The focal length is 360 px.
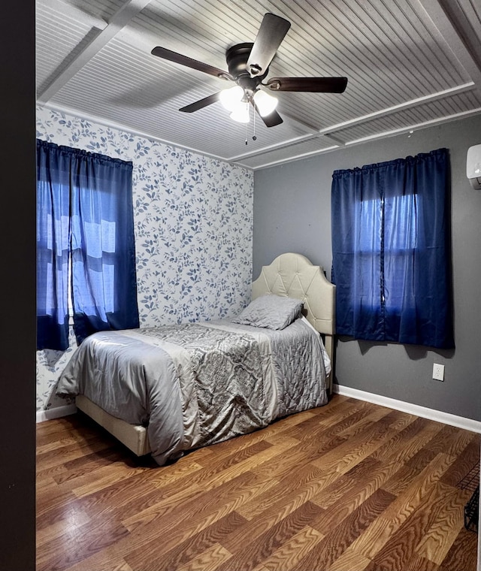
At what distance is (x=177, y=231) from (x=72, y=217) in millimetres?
1026

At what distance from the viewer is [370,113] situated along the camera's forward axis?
2.84 m

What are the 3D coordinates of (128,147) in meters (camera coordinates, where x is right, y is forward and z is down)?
(-1.01, 3.30, -1.25)

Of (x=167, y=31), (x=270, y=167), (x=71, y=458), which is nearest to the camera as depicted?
(x=167, y=31)

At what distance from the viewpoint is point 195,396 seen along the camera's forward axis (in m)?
2.41

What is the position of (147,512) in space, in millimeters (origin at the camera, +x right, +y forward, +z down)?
(-460, 1805, 1126)

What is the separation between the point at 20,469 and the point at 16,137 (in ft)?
1.58

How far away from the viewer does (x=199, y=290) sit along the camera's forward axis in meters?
3.89

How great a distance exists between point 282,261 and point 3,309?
11.7ft

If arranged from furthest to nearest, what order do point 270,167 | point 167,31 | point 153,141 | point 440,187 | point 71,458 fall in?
point 270,167, point 153,141, point 440,187, point 71,458, point 167,31

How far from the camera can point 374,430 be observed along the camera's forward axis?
280cm

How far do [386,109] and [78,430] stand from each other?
3.35 metres

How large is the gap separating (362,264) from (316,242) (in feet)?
1.95

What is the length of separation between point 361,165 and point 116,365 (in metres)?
2.79

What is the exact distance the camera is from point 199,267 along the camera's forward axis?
12.7ft

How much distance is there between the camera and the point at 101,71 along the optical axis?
2.30 meters

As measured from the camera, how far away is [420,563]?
151cm

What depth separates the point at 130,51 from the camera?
2.08 m

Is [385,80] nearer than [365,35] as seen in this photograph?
No

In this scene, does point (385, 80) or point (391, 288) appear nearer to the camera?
point (385, 80)

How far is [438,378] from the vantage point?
3004 mm

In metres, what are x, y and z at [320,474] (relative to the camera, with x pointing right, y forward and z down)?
(0.48, 2.18, 1.13)
